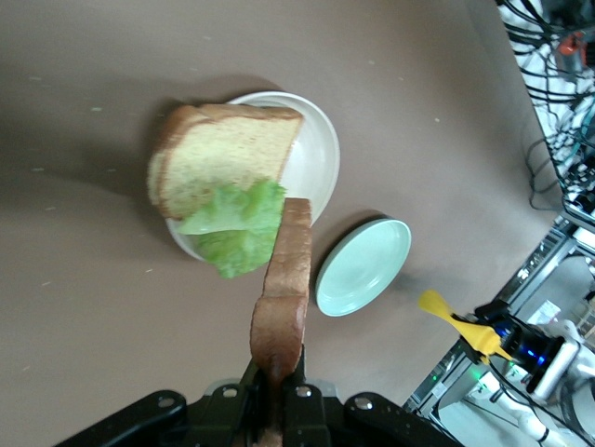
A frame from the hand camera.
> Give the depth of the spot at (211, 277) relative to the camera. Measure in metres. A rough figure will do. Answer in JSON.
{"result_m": 0.44}
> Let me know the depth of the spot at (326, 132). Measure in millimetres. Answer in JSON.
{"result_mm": 385}
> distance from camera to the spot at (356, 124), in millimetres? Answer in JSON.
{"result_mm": 431}
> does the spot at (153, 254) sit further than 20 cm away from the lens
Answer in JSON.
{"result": true}
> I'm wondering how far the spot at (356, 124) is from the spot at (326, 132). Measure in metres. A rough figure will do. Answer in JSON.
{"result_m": 0.06}
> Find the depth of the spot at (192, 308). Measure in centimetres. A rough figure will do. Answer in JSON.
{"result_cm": 45}
